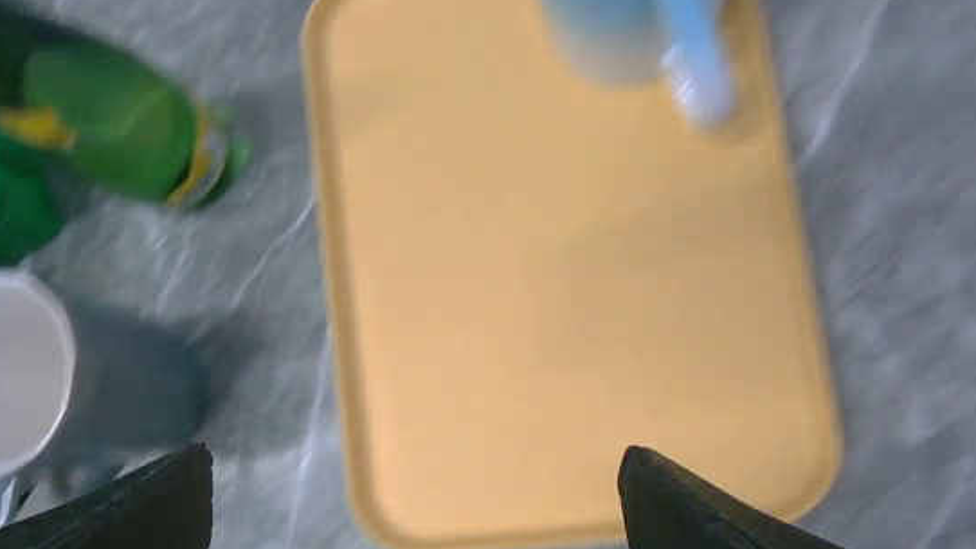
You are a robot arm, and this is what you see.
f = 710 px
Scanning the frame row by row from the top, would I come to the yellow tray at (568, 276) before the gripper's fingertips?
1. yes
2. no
1. yes
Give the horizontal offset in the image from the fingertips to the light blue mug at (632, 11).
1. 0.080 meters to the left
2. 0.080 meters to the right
2. 0.080 meters to the right
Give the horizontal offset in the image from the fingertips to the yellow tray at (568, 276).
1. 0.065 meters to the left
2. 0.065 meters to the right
2. 0.065 meters to the right
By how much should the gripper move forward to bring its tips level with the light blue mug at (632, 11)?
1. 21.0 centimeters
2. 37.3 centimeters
1. 21.0 centimeters
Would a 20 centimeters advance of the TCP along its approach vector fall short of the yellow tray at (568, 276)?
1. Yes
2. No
2. No
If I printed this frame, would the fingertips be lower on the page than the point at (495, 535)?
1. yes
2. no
2. no
